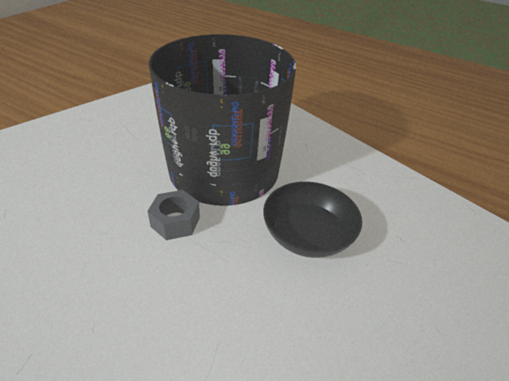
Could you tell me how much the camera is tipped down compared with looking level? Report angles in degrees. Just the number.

42

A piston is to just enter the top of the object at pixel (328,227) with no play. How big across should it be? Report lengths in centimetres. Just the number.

6.7

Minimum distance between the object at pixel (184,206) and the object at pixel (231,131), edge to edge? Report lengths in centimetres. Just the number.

0.8

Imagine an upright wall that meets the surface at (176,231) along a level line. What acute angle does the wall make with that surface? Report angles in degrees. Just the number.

0

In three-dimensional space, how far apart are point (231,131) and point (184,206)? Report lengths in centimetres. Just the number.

7.2

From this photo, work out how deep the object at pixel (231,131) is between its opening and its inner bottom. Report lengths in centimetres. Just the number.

8.9

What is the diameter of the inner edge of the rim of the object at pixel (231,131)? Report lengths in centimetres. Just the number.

10.1

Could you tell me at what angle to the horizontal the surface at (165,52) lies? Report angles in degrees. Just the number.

90

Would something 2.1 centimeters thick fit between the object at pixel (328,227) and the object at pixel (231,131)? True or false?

False.

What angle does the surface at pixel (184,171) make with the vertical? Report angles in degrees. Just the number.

3

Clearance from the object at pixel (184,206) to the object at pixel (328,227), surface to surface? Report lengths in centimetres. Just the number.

4.8

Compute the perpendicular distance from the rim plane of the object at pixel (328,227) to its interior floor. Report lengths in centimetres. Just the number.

1.5

